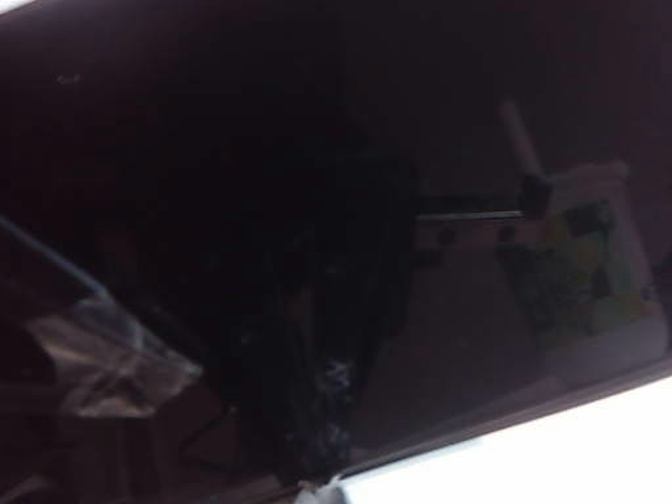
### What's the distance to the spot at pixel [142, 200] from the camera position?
I'd say 4.8 inches.

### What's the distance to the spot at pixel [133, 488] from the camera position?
I'd say 4.4 inches.

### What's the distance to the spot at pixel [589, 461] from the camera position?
I'd say 3.9 inches.

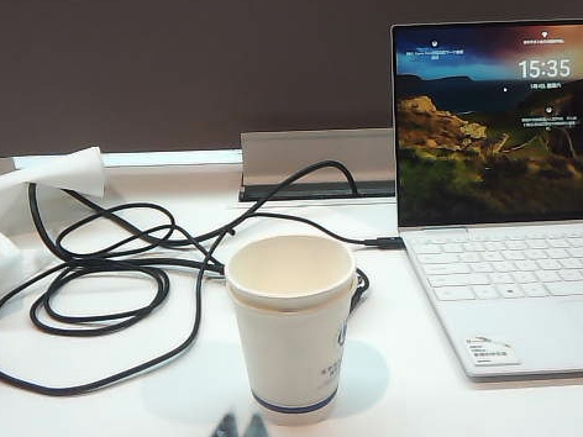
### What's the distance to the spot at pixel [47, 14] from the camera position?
I'd say 26.1 inches.

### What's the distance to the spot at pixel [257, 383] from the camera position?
I'd say 12.8 inches.

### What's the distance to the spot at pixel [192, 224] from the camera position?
I'd say 23.1 inches.

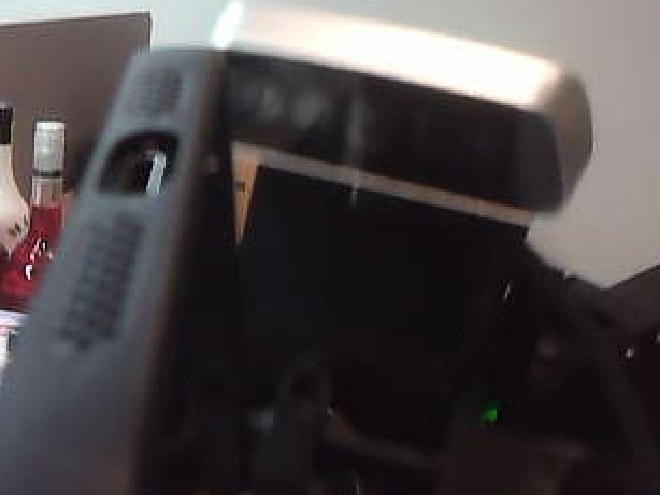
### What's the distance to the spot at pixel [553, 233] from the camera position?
I'd say 87.3 inches.

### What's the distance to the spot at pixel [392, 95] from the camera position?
I'd say 7.1 inches.

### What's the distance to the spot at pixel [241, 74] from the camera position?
I'd say 7.0 inches.

